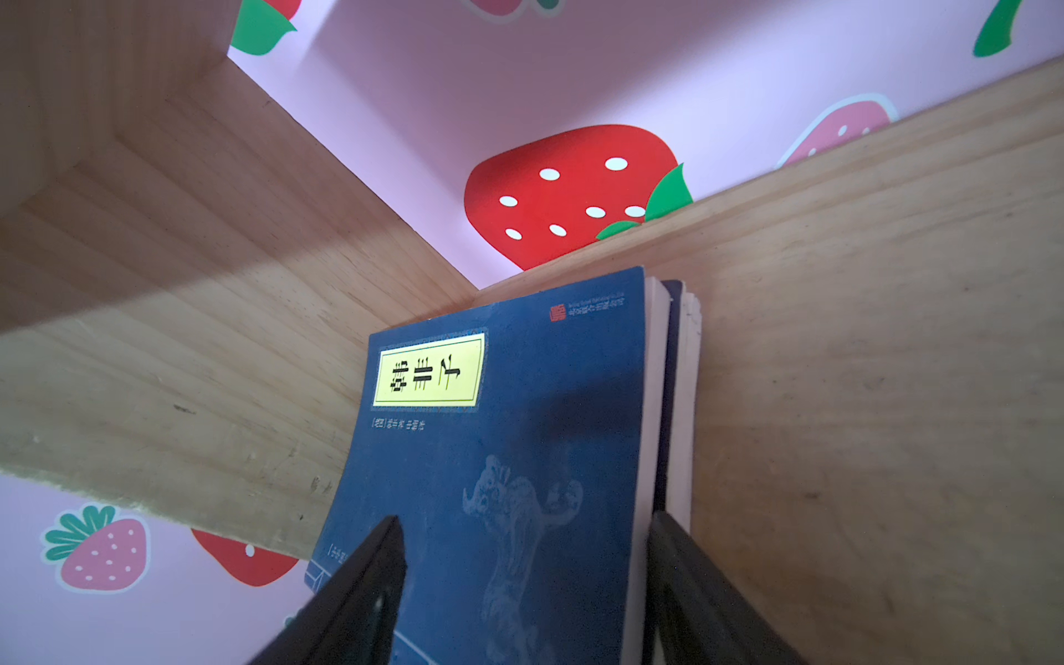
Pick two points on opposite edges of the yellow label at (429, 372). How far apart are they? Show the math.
Real span: about 3.1 cm
Edge pixels: (429, 342), (429, 406)
Span in pixels = 406 - 342 = 64 px
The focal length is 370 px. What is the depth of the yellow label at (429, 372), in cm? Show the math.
Depth = focal length * real span / span in pixels = 370 * 3.1 / 64 = 17.9 cm
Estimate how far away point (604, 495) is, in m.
0.102
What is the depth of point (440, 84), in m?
0.256
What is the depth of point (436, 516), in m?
0.145
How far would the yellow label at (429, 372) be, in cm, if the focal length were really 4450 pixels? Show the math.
Depth = focal length * real span / span in pixels = 4450 * 3.1 / 64 = 215.5 cm
